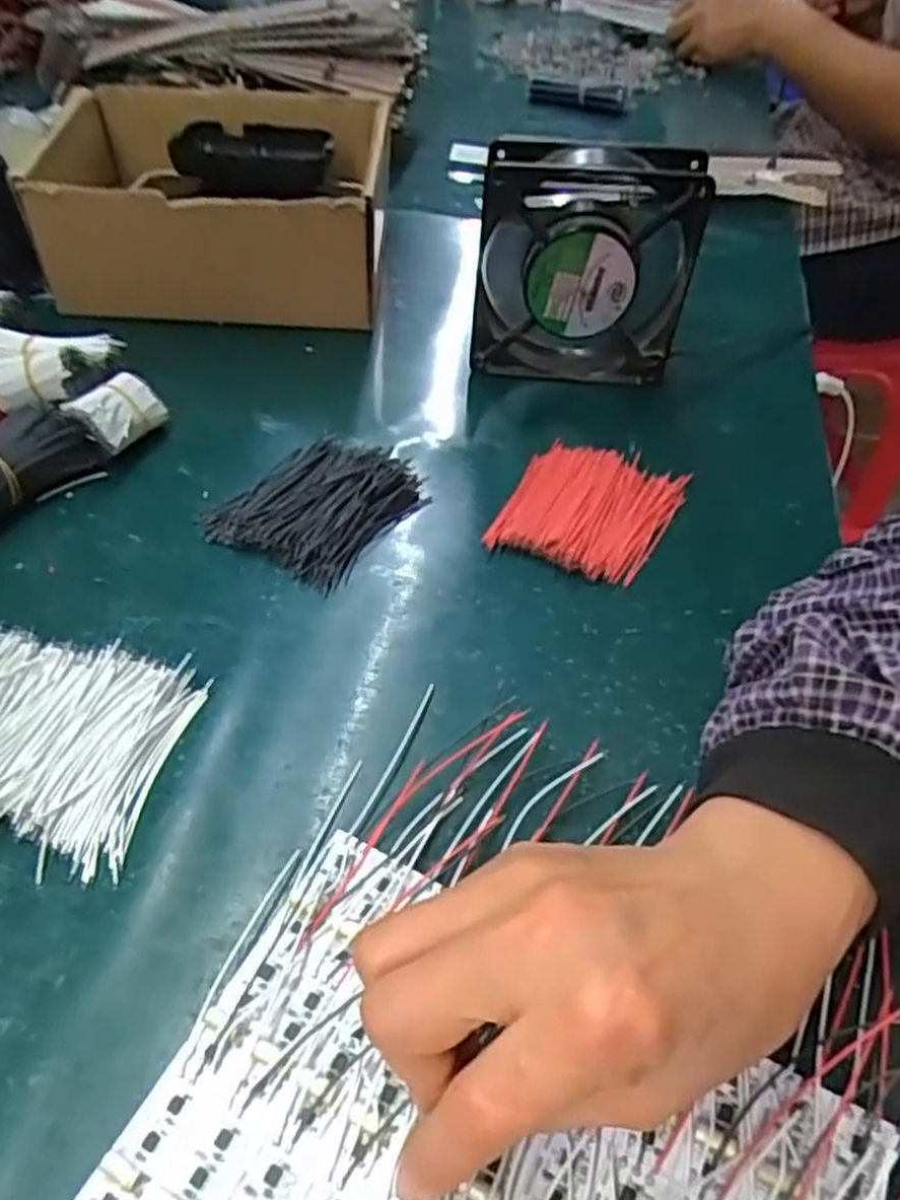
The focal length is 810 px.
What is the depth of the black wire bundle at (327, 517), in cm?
42.6
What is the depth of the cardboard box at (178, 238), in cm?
58.7
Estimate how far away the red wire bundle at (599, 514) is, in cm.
42.6
